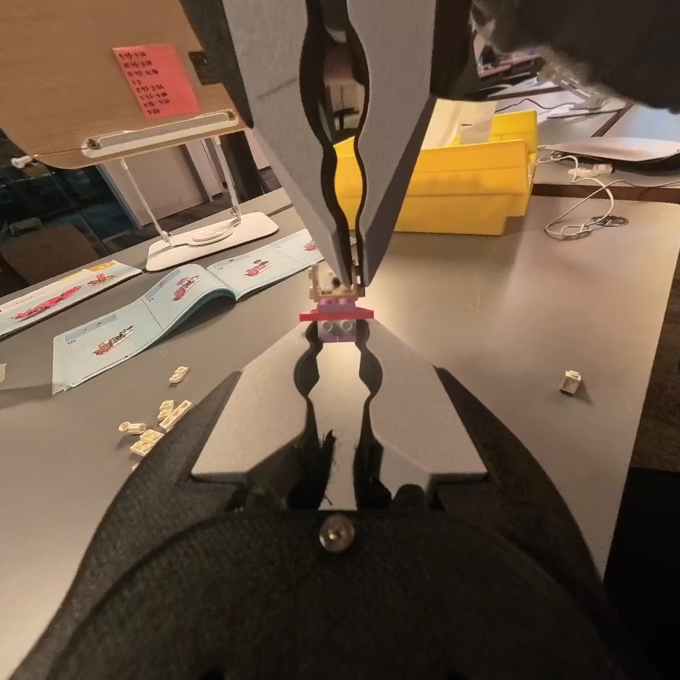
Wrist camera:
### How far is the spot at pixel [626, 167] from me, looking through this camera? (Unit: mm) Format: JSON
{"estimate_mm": 435}

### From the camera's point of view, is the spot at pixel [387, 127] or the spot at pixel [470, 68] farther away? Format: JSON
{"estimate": "spot at pixel [470, 68]"}

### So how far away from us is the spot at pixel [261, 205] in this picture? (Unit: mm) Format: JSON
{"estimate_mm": 659}

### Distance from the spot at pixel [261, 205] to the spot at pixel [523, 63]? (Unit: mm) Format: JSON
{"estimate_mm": 2794}

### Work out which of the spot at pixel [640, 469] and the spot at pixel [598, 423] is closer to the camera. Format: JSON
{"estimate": "spot at pixel [598, 423]"}

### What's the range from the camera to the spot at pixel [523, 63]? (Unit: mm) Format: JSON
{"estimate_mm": 2148}

